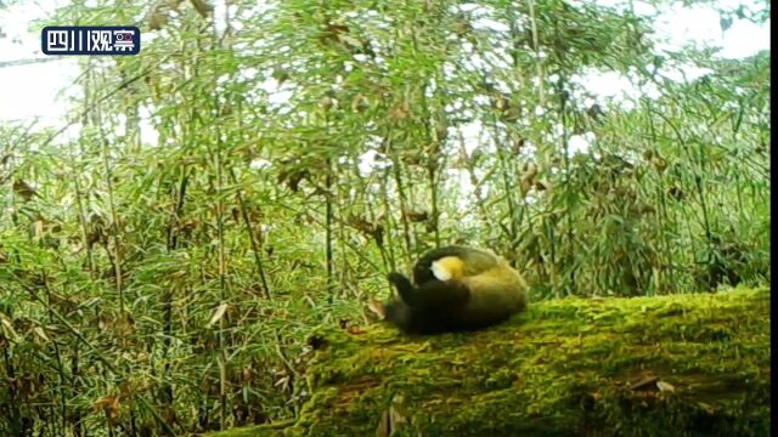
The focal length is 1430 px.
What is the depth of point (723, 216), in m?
3.99
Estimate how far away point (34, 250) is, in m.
3.93
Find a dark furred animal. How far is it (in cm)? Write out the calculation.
Location: (456, 291)
Edge pixels: (384, 305), (525, 282)
Size in pixels = sqrt((525 - 384)**2 + (305 - 282)**2) = 143 px
Actual size ~ 38.0 cm
Depth = focal length * actual size / size in pixels = 1430 * 38.0 / 143 = 380.0 cm
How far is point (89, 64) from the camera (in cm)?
398.2
